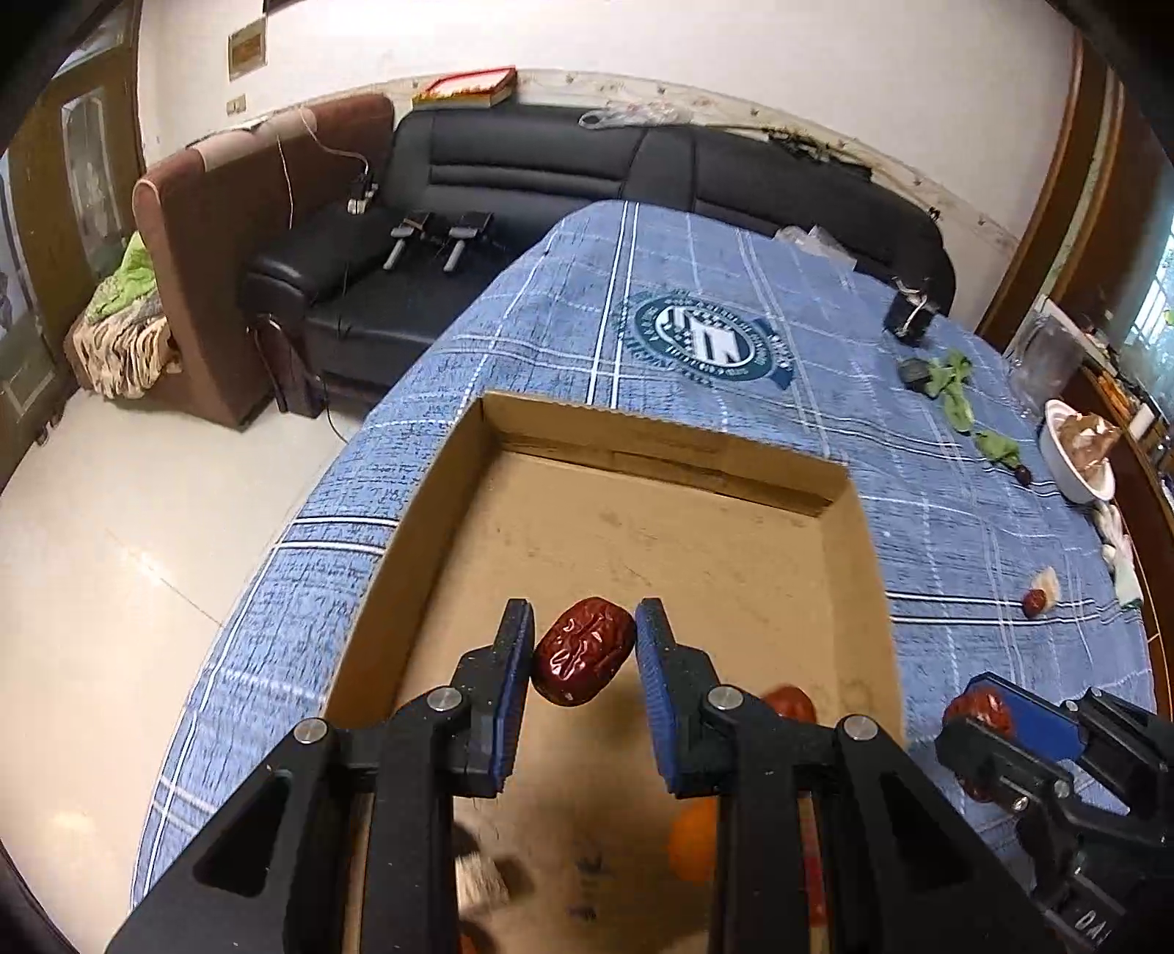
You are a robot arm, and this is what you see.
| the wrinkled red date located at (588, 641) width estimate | 0.8 inches |
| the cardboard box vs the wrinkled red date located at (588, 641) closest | the wrinkled red date |
